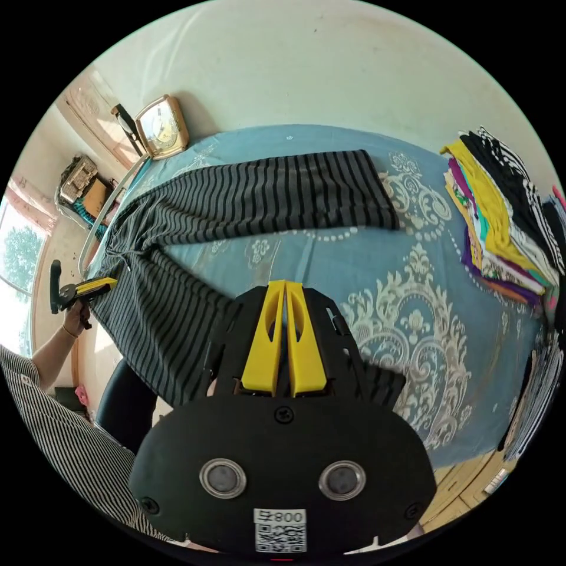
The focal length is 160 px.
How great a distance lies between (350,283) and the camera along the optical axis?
310 mm

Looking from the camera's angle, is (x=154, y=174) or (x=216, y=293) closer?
(x=216, y=293)

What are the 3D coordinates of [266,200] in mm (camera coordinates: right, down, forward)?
(-45, -218, 383)

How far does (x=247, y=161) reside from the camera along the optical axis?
1.416 ft

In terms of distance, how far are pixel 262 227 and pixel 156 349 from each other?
410 mm

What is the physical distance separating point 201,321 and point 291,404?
0.34 meters

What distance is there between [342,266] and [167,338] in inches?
17.30

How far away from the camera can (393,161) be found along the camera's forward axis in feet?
1.23

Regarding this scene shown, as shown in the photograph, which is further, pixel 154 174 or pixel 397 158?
pixel 154 174

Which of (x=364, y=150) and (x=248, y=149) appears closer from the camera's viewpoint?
(x=364, y=150)

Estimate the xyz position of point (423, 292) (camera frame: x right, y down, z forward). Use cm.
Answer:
(28.8, 1.2, 27.2)

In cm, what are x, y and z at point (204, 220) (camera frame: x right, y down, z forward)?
(-21.9, -18.2, 40.0)

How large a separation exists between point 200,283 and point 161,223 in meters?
0.33

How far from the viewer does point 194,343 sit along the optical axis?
31.9 cm

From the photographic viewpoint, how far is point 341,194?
34.6cm

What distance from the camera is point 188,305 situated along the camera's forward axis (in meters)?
0.35

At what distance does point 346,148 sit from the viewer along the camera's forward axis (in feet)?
1.35

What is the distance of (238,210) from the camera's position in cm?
39.6

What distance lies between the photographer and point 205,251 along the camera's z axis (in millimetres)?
404

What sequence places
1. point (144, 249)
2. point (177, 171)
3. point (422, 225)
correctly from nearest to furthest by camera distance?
point (422, 225) < point (144, 249) < point (177, 171)

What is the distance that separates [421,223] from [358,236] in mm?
191

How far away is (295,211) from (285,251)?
10.2cm

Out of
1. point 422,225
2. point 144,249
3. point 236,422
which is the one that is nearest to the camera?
point 236,422
